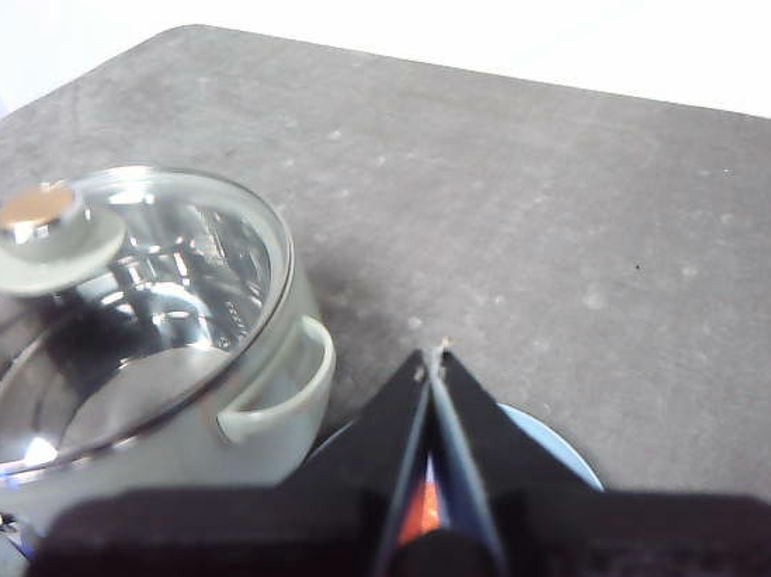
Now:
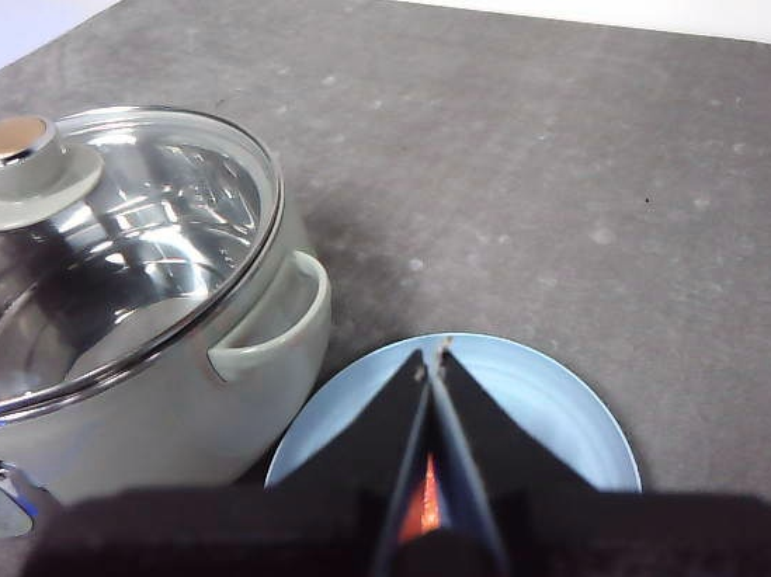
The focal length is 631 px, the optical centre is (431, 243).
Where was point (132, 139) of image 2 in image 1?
[150, 198]
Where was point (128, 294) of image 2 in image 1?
[135, 343]
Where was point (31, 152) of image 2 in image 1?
[60, 220]
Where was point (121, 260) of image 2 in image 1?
[130, 311]
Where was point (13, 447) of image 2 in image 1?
[24, 503]
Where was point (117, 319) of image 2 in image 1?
[121, 365]
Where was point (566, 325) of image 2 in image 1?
[558, 389]
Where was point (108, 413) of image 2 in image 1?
[120, 473]
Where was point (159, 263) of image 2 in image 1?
[167, 314]
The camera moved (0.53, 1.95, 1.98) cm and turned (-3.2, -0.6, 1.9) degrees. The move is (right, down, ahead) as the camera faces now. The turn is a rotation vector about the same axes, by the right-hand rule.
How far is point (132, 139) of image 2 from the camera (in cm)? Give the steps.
Same point in image 1: (150, 198)
Lens distortion: small
Corrected for the turn = (150, 198) rotated by (3.2, 0.6, -1.9) degrees = (155, 172)
Disparity in y = 172 − 139 = 33 px
Pixels from centre = 172 − 243 = -71 px
Depth = (focal length × move down − pixels from centre × move ahead) ÷ disparity = (631 × 1.95 − (-71) × 1.98) ÷ 33 = (1230.45 − (-140.58)) ÷ 33 = 1371.03 ÷ 33 = 41.5 cm
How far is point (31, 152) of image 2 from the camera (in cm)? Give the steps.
Same point in image 1: (60, 220)
Lens distortion: small
Corrected for the turn = (60, 220) rotated by (3.2, 0.6, -1.9) degrees = (67, 197)
Disparity in y = 197 − 152 = 45 px
Pixels from centre = 197 − 243 = -46 px
Depth = (focal length × move down − pixels from centre × move ahead) ÷ disparity = (631 × 1.95 − (-46) × 1.98) ÷ 45 = (1230.45 − (-91.08)) ÷ 45 = 1321.53 ÷ 45 = 29.4 cm
